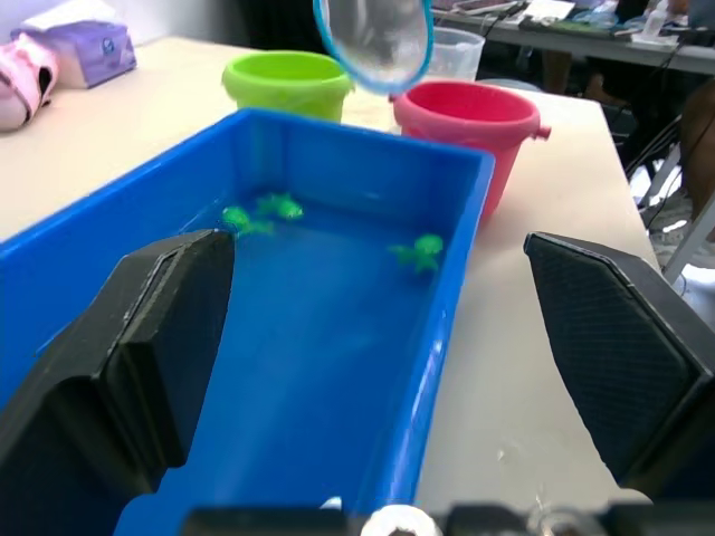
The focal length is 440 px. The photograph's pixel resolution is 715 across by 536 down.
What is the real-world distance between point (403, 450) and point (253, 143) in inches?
10.62

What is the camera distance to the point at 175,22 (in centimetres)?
81.9

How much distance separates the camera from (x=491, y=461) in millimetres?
193

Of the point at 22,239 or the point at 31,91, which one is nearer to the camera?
the point at 22,239

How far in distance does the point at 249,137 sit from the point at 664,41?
1149 millimetres

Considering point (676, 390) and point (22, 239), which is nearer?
point (676, 390)

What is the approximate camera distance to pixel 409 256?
29.5 centimetres

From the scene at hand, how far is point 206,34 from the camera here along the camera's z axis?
89.1 centimetres

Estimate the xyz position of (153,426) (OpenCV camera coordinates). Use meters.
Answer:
(-0.030, 0.023, 0.063)

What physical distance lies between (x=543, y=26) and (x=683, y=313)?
1.273 m

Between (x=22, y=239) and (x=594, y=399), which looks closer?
(x=594, y=399)

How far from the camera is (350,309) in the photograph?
25.2cm

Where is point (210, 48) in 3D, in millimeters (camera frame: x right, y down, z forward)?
(-262, -390, 775)

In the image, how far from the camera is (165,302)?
0.062 metres

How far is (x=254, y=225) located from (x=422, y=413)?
0.749 feet

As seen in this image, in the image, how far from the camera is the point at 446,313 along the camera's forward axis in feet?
0.538

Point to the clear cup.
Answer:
[457,50]

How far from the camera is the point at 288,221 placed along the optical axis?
32.5 centimetres
